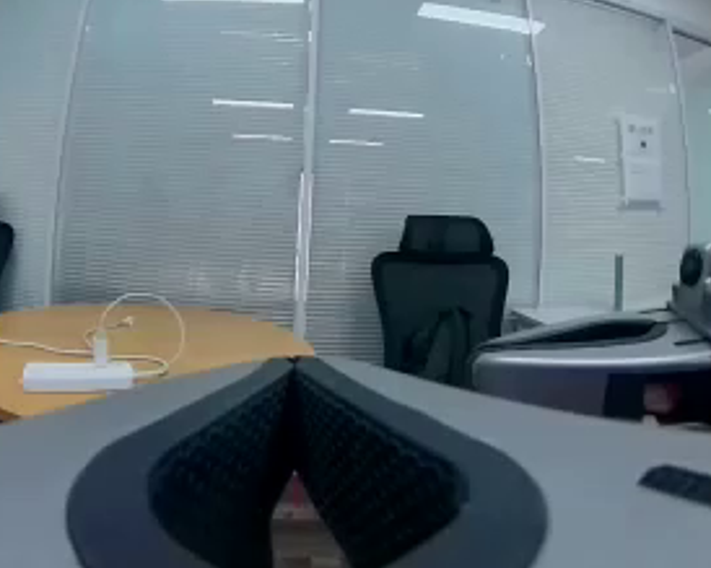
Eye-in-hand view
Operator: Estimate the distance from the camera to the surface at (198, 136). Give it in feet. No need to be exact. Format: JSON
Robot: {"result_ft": 5}
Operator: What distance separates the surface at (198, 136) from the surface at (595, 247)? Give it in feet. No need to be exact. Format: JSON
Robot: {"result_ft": 6}
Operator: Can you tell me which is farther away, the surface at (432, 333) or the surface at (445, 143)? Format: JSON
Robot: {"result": "surface at (445, 143)"}
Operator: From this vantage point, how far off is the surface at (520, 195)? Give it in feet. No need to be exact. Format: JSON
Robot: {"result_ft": 6}
